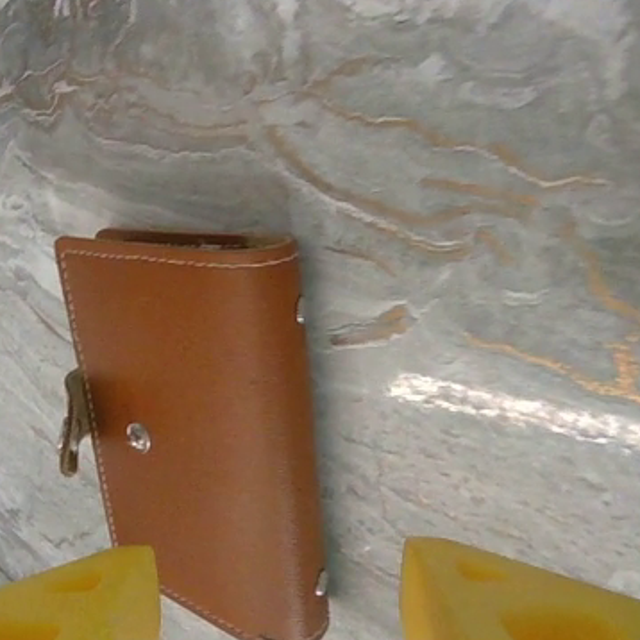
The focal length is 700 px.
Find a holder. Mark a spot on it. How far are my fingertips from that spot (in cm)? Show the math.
Where the fingertips would meet: pixel (280, 574), depth ≈ 9.3 cm
Holder: pixel (201, 437), depth ≈ 17.3 cm
Ahead = object depth − fingertip depth = 17.3 − 9.3 = 8.0 cm
Right of the fingertips ≈ -1.9 cm
Down from the fingertips ≈ -0.4 cm
Straight-line distance = √(ahead² + right² + down²) = √(8.0² + (-1.9)² + (-0.4)²) = 8.2 cm
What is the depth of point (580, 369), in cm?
12.6
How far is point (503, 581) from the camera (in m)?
0.077
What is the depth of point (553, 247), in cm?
12.3
